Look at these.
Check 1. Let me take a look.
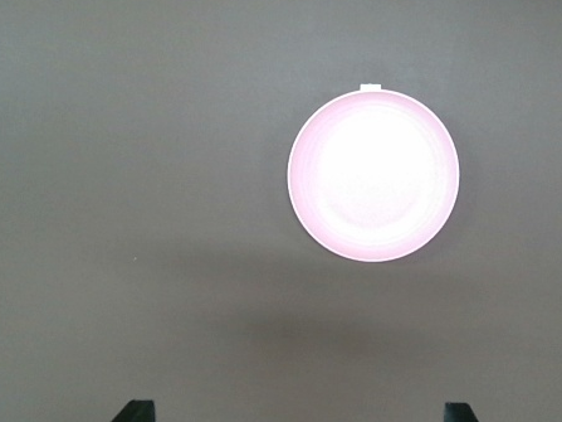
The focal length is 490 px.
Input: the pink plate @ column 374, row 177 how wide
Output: 20.0 cm
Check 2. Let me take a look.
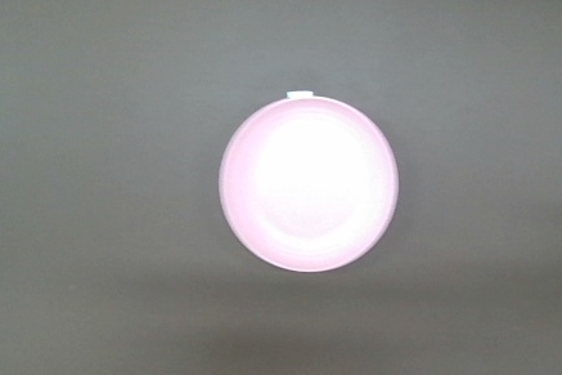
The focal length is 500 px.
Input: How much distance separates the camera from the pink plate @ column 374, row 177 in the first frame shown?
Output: 57.9 cm
